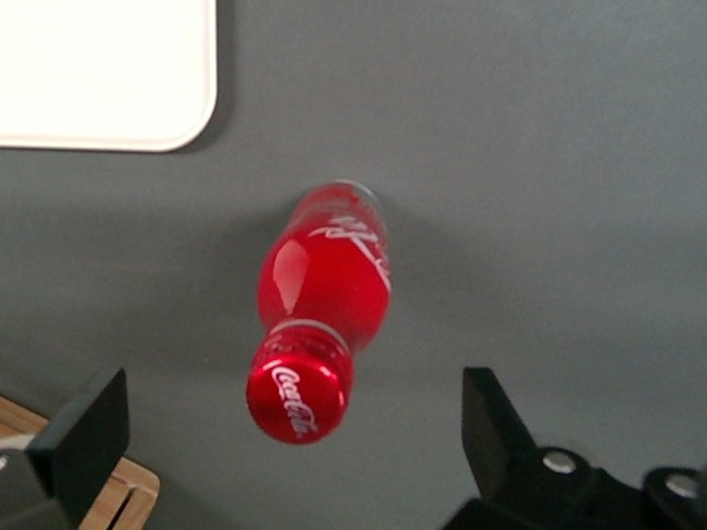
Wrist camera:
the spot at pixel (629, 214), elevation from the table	0 mm
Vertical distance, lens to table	320 mm
